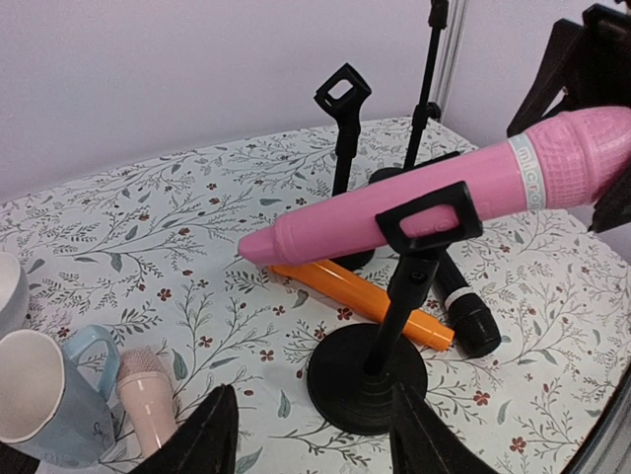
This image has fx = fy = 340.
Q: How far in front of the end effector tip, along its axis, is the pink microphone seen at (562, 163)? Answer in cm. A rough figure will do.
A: 5
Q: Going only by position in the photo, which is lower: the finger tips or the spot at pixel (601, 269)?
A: The finger tips.
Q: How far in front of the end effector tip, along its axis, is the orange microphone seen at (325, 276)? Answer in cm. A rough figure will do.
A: 23
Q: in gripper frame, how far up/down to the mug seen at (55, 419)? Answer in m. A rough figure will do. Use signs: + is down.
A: 0.07
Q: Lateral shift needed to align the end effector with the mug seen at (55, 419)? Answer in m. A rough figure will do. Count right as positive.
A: -0.15
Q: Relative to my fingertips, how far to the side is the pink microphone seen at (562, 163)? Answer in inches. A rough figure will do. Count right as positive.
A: 4
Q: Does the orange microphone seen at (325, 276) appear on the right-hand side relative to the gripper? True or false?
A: True.
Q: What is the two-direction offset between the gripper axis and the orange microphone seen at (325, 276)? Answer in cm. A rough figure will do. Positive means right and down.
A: 1, 10
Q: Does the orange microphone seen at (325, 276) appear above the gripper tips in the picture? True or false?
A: True.
